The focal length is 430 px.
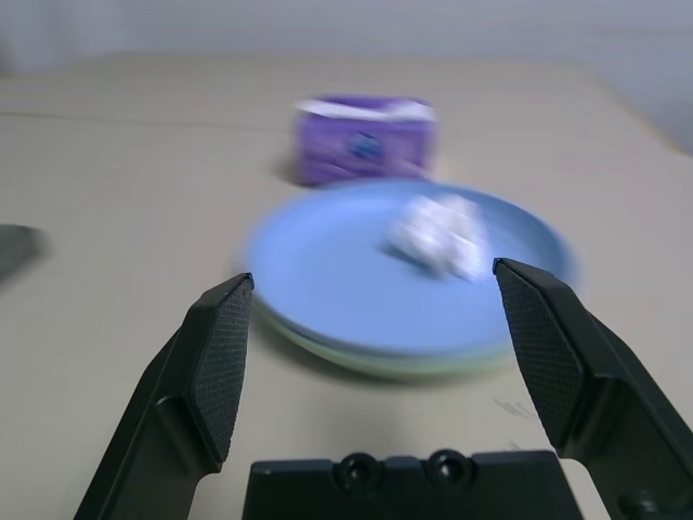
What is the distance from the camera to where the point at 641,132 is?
1.700ft

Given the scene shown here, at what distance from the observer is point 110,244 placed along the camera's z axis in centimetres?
31.1

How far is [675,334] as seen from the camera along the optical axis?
9.55 inches

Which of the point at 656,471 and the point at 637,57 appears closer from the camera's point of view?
the point at 656,471

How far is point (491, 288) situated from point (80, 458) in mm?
234

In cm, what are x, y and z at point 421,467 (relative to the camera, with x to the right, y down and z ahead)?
(1.2, 3.0, 6.2)

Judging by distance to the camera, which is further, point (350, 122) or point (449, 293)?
point (350, 122)

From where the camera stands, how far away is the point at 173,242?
12.56 inches

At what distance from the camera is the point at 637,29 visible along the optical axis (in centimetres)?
80.4

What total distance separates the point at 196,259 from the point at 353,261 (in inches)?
4.41

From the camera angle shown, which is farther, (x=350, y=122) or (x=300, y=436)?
(x=350, y=122)

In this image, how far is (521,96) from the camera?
2.104ft

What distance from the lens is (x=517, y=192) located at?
387 mm

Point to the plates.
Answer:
[357,282]

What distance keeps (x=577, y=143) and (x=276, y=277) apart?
40.9cm

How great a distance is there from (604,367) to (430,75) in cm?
76.9

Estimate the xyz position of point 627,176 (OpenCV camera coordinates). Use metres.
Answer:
(0.282, -0.082, 0.416)

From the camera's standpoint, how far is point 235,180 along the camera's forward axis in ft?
1.370
